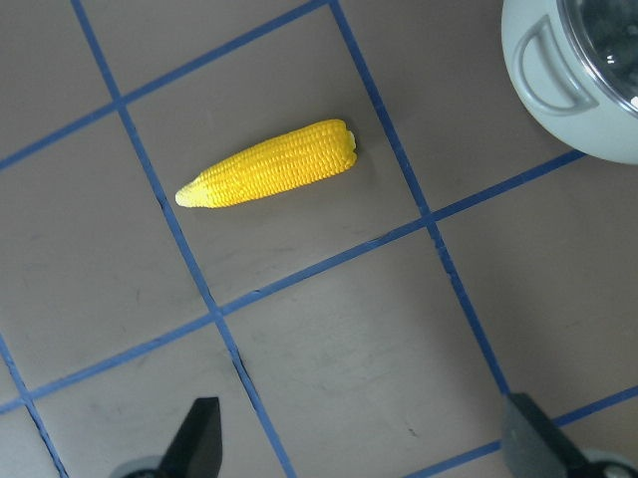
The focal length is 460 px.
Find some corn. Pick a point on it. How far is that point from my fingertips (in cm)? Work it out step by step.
Where the fingertips would meet: pixel (357, 406), depth ≈ 16.0 cm
Corn: pixel (313, 153), depth ≈ 41.8 cm
Ahead = object depth − fingertip depth = 41.8 − 16.0 = 25.8 cm
Right of the fingertips ≈ -2.1 cm
Down from the fingertips ≈ -13.5 cm
Distance = √(ahead² + right² + down²) = √(25.8² + (-2.1)² + (-13.5)²) = 29.2 cm
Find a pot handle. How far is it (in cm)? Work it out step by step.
Position in the image: (541, 29)
Edge pixels: (524, 36), (569, 115)
Span in the image = √((569 − 524)² + (115 − 36)²) = 91 px
Physical span ≈ 6.3 cm
Depth = focal length × physical span ÷ span in the image = 460 × 6.3 ÷ 91 = 31.8 cm
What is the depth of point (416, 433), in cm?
47.2
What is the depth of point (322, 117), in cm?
45.8
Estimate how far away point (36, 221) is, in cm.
49.1
